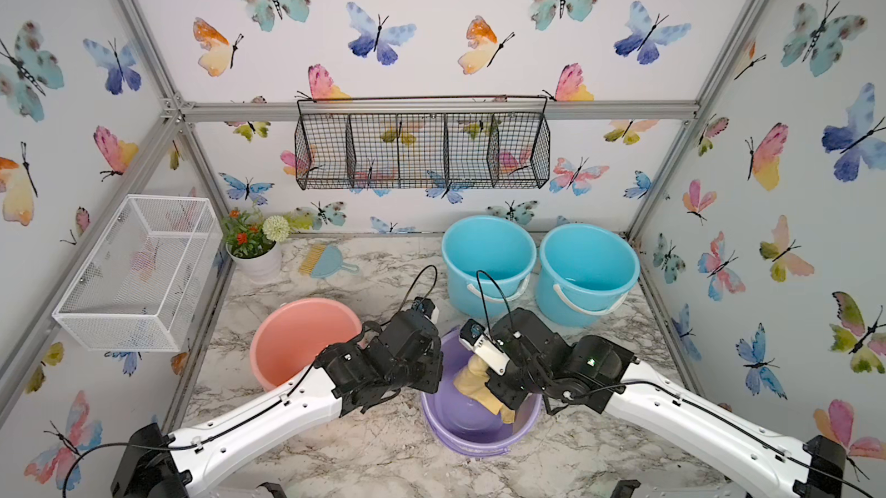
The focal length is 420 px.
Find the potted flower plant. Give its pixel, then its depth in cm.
(254, 244), 102.1 cm
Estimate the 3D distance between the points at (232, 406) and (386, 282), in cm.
47.3
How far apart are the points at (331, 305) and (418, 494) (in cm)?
40.4
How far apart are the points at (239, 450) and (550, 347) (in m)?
0.391
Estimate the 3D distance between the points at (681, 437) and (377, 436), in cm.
57.5
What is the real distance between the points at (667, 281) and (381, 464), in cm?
87.5
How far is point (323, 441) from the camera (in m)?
0.867
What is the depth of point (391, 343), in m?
0.566
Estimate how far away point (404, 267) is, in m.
1.169
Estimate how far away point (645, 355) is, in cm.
98.8
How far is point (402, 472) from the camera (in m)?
0.828
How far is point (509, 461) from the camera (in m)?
0.840
